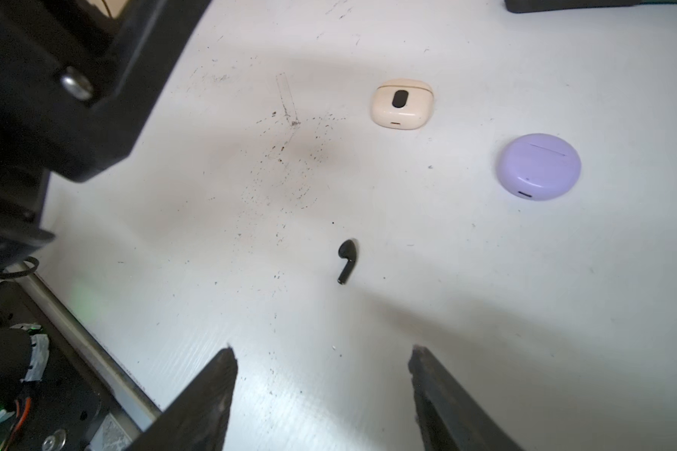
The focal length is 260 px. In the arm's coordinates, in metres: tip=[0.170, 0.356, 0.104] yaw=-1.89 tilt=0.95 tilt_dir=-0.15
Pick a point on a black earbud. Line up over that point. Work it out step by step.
Black earbud: at (347, 249)
Spot straight below the gripper: (350, 357)
Gap right in the image ≈ 0.003 m
Gap up in the image ≈ 0.071 m
Image right, in the arm's axes = (cos(yaw), sin(yaw)) = (cos(-1.89), sin(-1.89)) = (-0.314, -0.949)
Image up, in the arm's axes = (-sin(yaw), cos(yaw)) = (0.949, -0.314)
Move = gap right × image right + gap up × image up = 0.003 × (-0.314, -0.949) + 0.071 × (0.949, -0.314) = (0.066, -0.025) m
Goal = tip + move = (0.170, 0.356) + (0.066, -0.025) = (0.236, 0.331) m
Distance to move = √(0.066² + (-0.025)²) = 0.071 m
Lined up before the move (within 0.02 m)? 0.071 ≥ 0.02, so no
